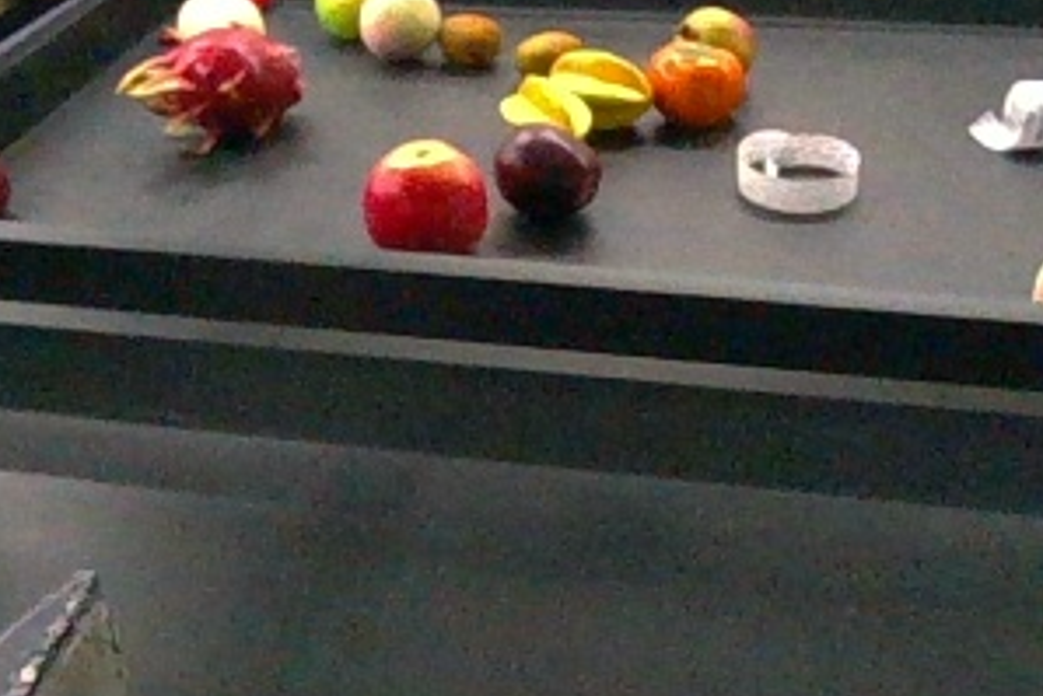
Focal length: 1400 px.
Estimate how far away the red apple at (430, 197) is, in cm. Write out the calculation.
Physical size ≈ 8.9 cm
Opposite edges: (365, 197), (488, 197)
Size in pixels = 488 − 365 = 123 px
Distance from the camera = focal length × physical size / size in pixels = 1400 × 8.9 / 123 = 101.3 cm
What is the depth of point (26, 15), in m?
1.415
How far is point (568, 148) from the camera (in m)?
1.075
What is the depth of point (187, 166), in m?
1.173
